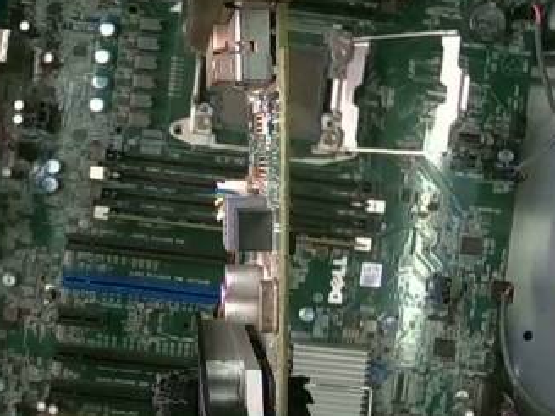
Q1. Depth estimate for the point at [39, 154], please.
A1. 13.8 inches or so.

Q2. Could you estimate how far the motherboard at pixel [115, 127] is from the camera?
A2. I'd say 14.0 inches.

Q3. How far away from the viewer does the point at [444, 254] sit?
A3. 15.1 inches, roughly.

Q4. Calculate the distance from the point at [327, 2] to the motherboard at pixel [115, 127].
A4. They're about 5.3 inches apart.

